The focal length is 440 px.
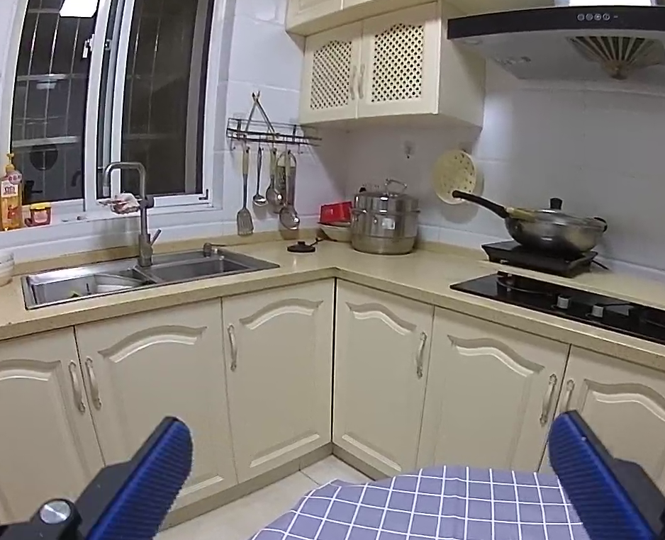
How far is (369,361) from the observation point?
1.40 meters

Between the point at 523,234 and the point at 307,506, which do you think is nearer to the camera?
the point at 307,506

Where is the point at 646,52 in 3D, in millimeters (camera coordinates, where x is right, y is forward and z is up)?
(873, 891, 647)

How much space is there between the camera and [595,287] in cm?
95.5

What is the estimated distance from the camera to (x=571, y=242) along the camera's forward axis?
3.634 feet

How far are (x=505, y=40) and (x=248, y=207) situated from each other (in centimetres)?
124.0

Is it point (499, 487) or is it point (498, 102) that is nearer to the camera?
point (499, 487)

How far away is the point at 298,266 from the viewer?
1.44m

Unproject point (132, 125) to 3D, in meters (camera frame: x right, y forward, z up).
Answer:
(-0.804, 1.553, 0.581)

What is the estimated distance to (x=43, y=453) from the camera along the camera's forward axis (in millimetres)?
877

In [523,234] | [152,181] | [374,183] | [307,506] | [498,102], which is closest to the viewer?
[307,506]

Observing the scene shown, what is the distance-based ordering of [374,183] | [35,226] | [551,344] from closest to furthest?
[551,344]
[35,226]
[374,183]

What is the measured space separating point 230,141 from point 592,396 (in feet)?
5.29

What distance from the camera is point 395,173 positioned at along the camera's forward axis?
195.0 centimetres

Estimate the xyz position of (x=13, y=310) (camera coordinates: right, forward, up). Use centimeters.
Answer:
(-80.8, 88.3, -8.8)

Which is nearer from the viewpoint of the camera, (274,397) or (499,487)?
(499,487)

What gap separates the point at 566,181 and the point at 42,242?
1866mm

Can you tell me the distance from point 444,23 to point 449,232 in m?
0.85

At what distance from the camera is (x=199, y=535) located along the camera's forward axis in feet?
3.82

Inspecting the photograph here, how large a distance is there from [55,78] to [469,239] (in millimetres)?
1776

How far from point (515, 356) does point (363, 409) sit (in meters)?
0.63

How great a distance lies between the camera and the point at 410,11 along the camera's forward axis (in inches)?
55.12

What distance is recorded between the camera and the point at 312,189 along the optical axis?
81.57 inches
